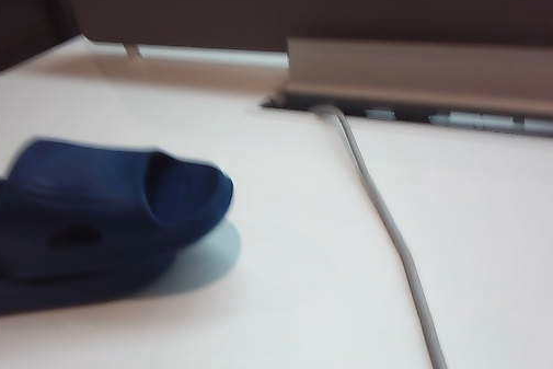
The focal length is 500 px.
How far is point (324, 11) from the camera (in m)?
0.639
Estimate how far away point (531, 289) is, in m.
0.334
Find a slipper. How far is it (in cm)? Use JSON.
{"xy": [84, 223], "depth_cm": 32.7}
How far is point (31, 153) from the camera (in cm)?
34.3
